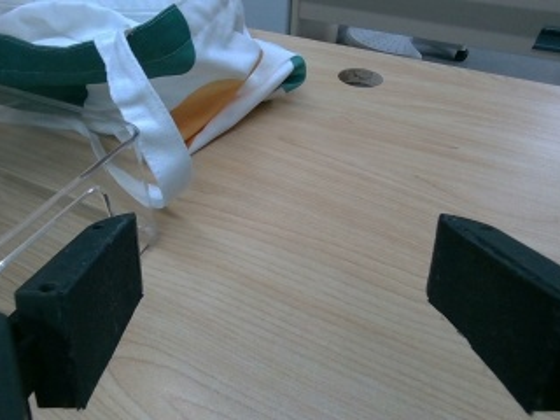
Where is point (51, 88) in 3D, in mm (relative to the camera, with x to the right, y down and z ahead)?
(-168, -89, 266)

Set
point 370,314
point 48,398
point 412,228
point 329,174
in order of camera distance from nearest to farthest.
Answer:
point 48,398 → point 370,314 → point 412,228 → point 329,174

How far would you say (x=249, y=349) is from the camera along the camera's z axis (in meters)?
0.193

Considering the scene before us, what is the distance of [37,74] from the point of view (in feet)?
0.793

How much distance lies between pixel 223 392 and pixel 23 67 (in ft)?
0.786

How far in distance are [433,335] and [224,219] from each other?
0.468ft

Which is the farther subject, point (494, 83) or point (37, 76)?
point (494, 83)

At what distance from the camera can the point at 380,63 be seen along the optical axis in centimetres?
45.6

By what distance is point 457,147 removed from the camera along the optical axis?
33.6 centimetres

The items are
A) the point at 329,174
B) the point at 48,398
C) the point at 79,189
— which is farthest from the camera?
the point at 329,174

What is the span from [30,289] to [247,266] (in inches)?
6.82

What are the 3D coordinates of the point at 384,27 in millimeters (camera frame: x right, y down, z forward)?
(371, -656, 1388)

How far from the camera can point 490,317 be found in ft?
0.265

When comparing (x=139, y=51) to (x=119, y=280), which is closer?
(x=119, y=280)

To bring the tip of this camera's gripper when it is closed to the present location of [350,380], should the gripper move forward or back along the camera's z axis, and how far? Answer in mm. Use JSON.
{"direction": "forward", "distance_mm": 73}

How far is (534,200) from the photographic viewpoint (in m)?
0.291

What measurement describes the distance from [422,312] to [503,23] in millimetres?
1325

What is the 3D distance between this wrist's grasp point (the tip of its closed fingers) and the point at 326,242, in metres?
0.141

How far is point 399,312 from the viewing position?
8.47 inches

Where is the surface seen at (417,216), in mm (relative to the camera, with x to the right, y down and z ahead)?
(95, 4, 273)

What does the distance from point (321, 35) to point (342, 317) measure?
1.746m

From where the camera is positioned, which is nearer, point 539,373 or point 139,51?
point 539,373

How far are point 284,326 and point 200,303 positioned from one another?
4.8 centimetres

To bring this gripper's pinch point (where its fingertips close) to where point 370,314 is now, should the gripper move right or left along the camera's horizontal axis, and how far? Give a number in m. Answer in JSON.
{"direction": "right", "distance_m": 0.049}

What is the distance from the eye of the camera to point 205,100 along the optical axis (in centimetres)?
30.0

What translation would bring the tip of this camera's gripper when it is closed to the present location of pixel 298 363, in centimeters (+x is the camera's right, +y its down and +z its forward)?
(0.9, 7.0, 7.7)

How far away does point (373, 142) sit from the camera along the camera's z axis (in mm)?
336
